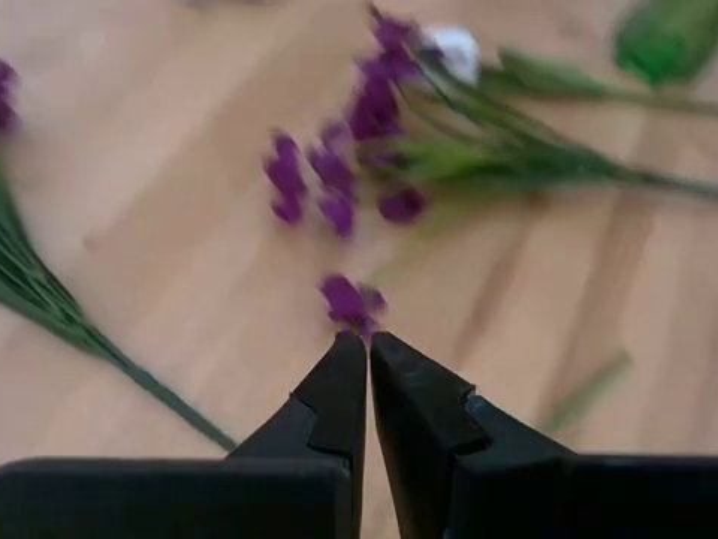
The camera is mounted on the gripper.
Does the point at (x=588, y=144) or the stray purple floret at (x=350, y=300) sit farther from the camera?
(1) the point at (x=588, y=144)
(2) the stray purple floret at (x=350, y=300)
(1)
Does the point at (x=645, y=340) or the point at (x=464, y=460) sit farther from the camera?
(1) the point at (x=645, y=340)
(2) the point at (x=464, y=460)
(1)
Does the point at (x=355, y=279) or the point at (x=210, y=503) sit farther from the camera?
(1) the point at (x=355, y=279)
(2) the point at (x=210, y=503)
(1)
